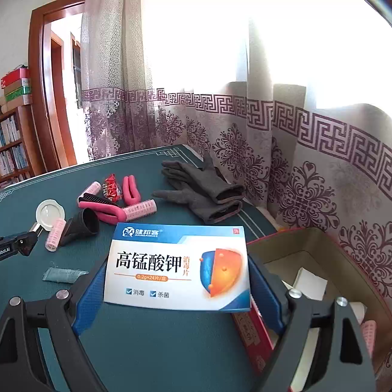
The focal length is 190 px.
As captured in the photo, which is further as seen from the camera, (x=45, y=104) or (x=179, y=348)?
(x=45, y=104)

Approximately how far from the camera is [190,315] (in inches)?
7.67

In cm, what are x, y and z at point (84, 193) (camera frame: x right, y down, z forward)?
(-24.0, -0.8, 34.9)

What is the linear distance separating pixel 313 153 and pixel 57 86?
107.46 inches

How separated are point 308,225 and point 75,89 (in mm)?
3403

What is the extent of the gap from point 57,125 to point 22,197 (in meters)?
1.304

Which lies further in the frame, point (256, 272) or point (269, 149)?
point (269, 149)

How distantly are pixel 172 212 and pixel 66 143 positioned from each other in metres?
2.344

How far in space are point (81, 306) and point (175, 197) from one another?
0.316 metres

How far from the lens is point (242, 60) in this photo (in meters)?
0.314

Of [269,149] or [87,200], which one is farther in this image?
[87,200]

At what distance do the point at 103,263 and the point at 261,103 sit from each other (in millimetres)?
285

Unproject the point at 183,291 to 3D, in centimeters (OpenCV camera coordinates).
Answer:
(-0.6, 5.1, 8.9)

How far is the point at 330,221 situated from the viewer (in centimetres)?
23.4

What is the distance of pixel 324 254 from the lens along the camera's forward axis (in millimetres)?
240

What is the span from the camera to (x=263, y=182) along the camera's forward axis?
332 millimetres

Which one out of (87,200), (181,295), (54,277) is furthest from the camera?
(87,200)

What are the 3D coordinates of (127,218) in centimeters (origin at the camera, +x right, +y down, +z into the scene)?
(-12.5, 4.1, 32.3)

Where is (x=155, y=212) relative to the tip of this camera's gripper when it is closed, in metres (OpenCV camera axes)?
(-0.070, -0.011, 0.235)

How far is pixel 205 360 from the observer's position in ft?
0.473

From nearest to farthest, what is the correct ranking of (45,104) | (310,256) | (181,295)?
1. (181,295)
2. (310,256)
3. (45,104)

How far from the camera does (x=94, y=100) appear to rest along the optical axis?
50.6 centimetres

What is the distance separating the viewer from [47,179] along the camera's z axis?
472mm

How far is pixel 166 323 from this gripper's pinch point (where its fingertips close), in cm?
12.6

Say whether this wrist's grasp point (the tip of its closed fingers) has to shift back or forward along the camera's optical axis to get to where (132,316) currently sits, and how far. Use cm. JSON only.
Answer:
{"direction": "forward", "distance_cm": 5.9}

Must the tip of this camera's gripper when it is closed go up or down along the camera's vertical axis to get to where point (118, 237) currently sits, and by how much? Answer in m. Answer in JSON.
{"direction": "up", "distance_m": 0.018}

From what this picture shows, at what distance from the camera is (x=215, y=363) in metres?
0.140
